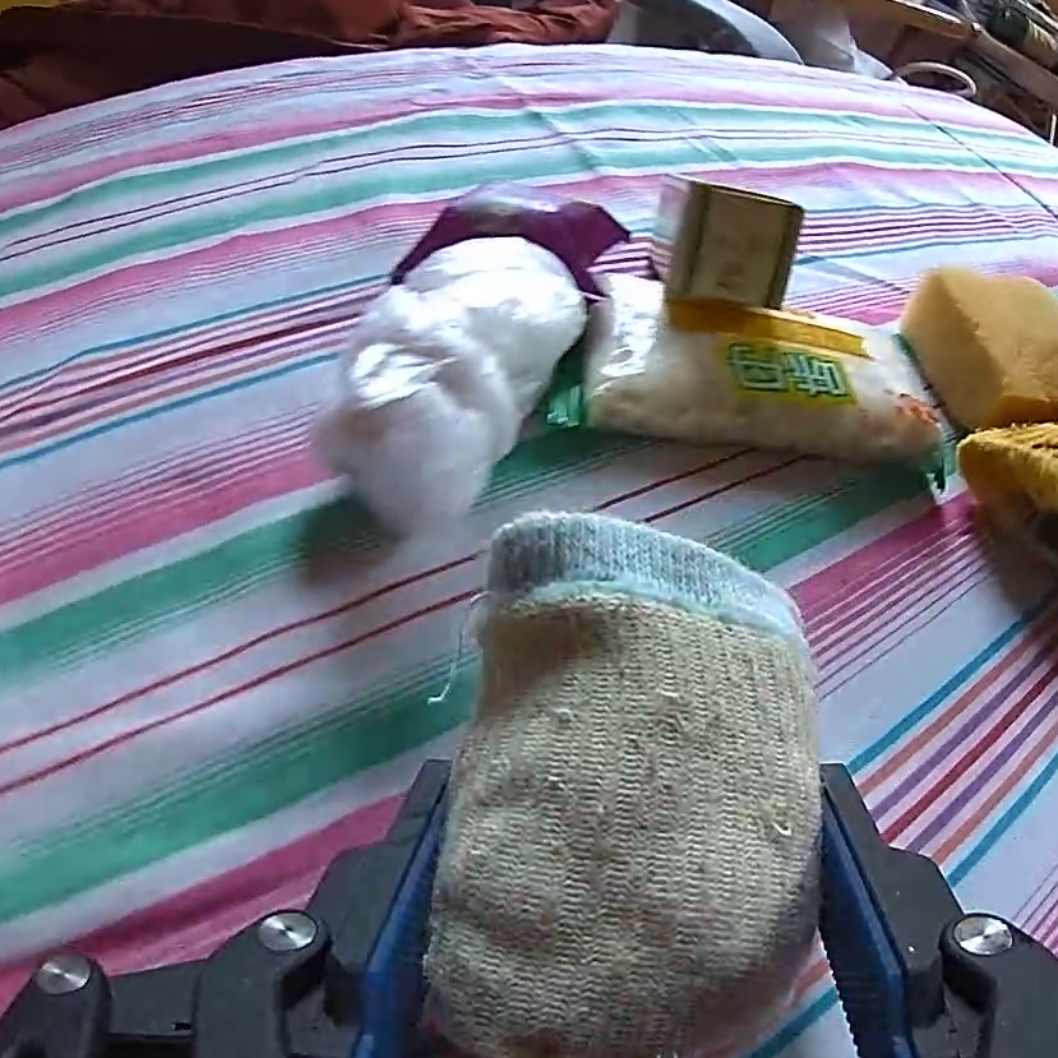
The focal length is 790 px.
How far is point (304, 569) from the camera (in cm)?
14.7
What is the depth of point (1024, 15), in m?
1.24
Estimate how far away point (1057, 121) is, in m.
1.54
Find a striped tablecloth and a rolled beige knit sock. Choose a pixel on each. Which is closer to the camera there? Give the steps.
Striped tablecloth: pixel (36, 500), depth ~ 13.7 cm
Rolled beige knit sock: pixel (623, 807), depth ~ 9.3 cm
Comparison: 9.3 < 13.7
Answer: rolled beige knit sock
